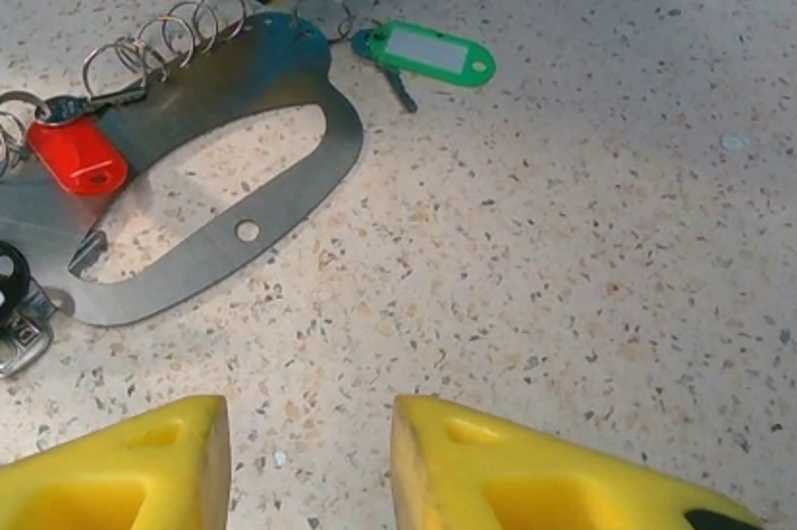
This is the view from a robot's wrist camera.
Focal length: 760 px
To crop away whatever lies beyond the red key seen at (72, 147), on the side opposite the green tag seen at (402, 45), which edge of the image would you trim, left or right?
Left.

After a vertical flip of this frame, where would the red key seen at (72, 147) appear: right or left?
Left.

